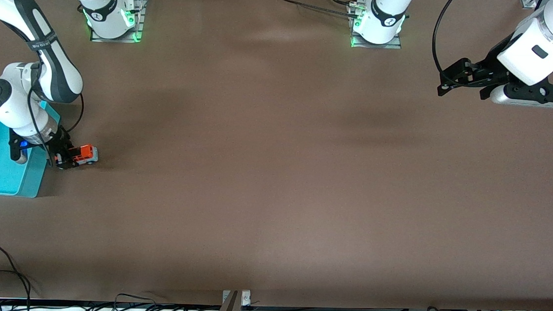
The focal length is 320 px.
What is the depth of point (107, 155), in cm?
110.4
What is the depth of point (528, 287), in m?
0.977
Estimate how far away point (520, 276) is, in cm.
98.3
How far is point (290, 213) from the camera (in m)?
1.040
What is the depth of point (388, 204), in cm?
104.8
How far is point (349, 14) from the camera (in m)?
1.273
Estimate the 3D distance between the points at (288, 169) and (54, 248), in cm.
78.3
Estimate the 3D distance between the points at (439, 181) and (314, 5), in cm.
81.5
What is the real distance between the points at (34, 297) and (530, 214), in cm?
157.7
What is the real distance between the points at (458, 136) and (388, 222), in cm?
41.4
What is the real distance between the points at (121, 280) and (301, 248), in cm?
56.1
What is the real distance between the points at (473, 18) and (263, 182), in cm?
108.7
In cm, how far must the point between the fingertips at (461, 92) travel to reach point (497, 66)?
13.4
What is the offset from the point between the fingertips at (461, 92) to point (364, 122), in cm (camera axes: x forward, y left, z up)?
47.6, 1.7, -1.7
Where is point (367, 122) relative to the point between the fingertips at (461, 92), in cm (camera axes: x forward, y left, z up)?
47.7, 0.5, -1.7
